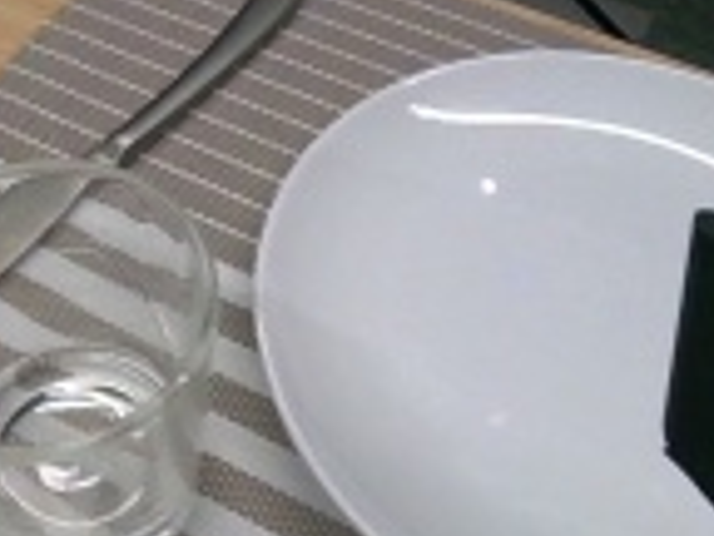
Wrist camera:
Where in the image do you see a white plate, and how far from the camera (in inches)? Not visible? Then just say "can't see it".
Answer:
(592, 325), 13 in
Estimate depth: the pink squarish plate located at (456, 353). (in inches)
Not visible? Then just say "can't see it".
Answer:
can't see it
At which pixel can you see the knife, and how far away, in inches? Not visible? Then just say "can't see it".
Answer:
(126, 131), 14 in
